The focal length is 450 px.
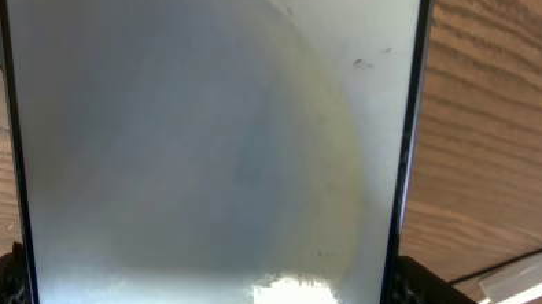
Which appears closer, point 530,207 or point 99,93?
point 99,93

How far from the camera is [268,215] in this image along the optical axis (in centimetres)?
8.4

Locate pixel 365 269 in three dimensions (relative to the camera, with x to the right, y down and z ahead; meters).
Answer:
(0.018, 0.023, 0.092)

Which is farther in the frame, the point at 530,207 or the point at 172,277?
the point at 530,207

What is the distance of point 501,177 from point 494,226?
0.084 m

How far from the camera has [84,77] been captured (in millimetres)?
70

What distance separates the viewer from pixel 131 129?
0.245ft

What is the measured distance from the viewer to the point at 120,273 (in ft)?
0.276

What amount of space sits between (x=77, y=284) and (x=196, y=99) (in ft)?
0.143

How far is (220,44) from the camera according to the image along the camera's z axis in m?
0.072

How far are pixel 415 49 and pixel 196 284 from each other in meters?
0.059

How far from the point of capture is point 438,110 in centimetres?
18.6

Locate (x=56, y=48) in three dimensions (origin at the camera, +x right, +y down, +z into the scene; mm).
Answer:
(-35, -17, 68)

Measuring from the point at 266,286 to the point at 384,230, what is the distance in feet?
0.082

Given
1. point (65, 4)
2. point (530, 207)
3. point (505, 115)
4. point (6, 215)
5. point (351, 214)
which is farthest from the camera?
point (530, 207)

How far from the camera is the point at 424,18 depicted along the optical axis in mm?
77

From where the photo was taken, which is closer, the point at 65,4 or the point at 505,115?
the point at 65,4

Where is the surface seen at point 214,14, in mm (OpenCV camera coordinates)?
(-9, -22, 70)

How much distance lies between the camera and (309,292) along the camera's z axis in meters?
0.091

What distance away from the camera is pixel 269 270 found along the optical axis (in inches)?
3.47

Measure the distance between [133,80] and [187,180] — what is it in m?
0.020

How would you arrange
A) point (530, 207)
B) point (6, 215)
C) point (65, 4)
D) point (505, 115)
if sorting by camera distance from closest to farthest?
1. point (65, 4)
2. point (6, 215)
3. point (505, 115)
4. point (530, 207)

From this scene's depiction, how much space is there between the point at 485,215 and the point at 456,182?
0.249 ft
